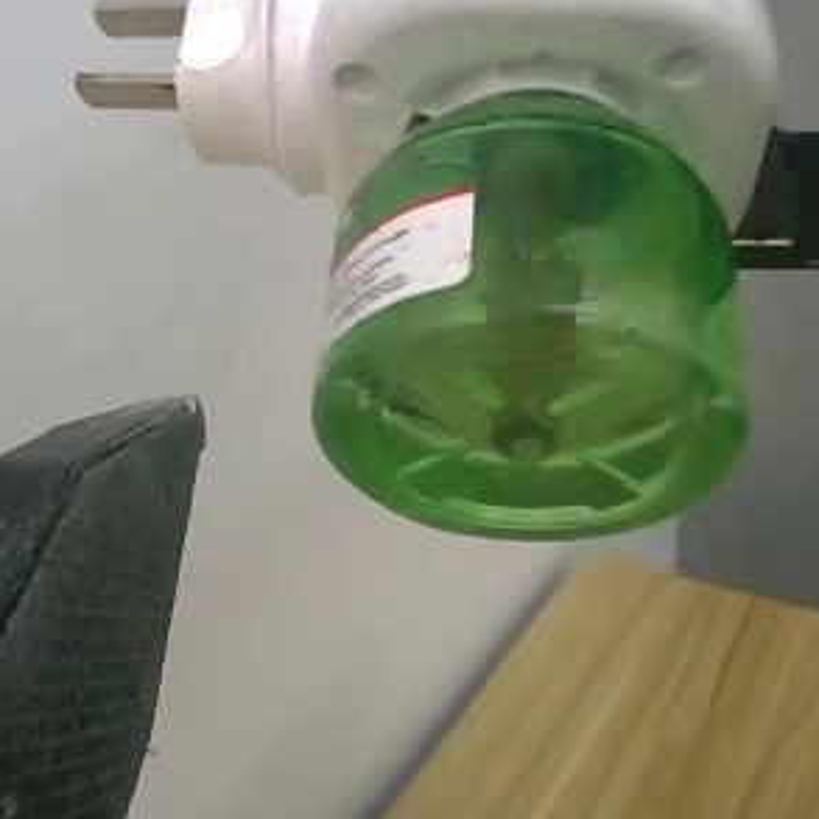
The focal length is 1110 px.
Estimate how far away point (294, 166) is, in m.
0.123
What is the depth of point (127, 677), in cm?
8.1
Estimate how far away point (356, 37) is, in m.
0.108
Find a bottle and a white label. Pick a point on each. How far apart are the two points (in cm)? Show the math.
Bottle: at (532, 320), depth ≈ 9.4 cm
White label: at (415, 252), depth ≈ 9.8 cm
Gap across the image ≈ 1.2 cm
Depth gap = 9.8 - 9.4 = 0.4 cm
Total distance = √(gap across the image² + depth gap²) = √(1.2² + 0.4²) = 1.3 cm
